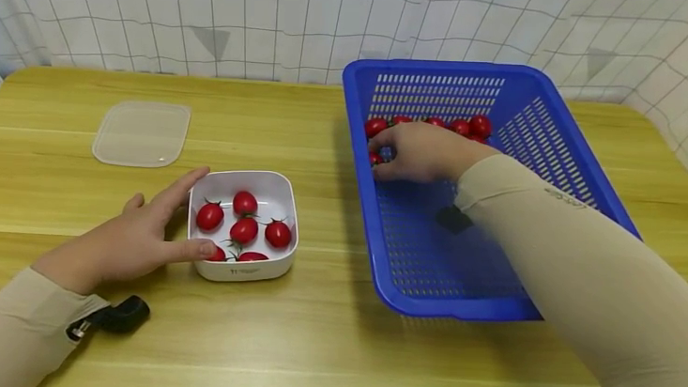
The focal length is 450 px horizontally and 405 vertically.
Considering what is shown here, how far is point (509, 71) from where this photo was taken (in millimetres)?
609

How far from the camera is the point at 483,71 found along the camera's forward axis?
609 mm

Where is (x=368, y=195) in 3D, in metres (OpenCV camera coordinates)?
(0.023, 0.001, 0.451)

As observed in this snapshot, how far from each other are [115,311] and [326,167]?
0.32 metres

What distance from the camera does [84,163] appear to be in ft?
1.75

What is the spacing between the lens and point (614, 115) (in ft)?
2.52

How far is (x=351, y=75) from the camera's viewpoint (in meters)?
0.55

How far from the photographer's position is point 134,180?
52.9 cm

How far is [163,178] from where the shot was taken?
54.1 cm

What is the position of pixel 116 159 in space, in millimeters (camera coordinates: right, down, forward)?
(-289, -48, 542)

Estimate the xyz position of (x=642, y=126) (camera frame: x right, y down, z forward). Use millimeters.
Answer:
(467, -120, 763)

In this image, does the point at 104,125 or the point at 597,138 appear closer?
the point at 104,125

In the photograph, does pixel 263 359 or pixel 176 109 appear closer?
pixel 263 359

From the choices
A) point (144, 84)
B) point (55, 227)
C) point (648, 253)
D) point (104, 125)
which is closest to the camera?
point (648, 253)

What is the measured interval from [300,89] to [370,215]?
33.3 cm

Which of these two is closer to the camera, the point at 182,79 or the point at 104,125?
the point at 104,125

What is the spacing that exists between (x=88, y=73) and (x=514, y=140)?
62.6 centimetres

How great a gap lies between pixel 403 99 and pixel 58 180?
0.45 metres

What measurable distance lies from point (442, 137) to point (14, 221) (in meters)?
0.48

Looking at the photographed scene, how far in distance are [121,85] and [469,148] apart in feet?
1.65

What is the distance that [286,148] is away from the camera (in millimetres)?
608

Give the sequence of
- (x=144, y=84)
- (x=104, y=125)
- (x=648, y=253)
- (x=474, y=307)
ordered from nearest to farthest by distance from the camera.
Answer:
(x=648, y=253)
(x=474, y=307)
(x=104, y=125)
(x=144, y=84)

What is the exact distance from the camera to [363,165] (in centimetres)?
46.7
